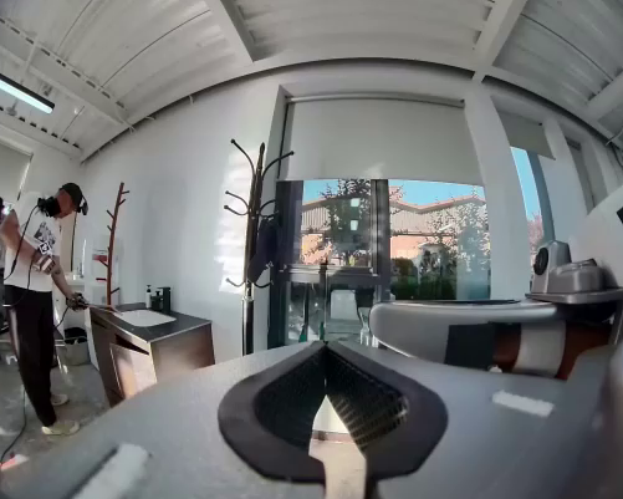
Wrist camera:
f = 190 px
Give an estimate of the distance between the surface at (348, 136) and the coat stand @ (251, 249). No need to be exact.
1.1 m
Looking at this photo, what's the depth of the coat stand @ (251, 249)? No need to be exact.
0.8 m
Camera-to-surface at (465, 157) range? No need to be exact.
1.1 m
Estimate the distance that separates the surface at (178, 222) and the surface at (323, 120). No need to be exact.
1.3 m
camera to the surface at (323, 120) distance pls
No need to be exact.
1.3 m
what depth is the surface at (419, 279) at
No need to be exact.
1.1 m
does the surface at (175, 121) sit further than 1 m away from the lens
Write 1 for yes and 0 for no.
1
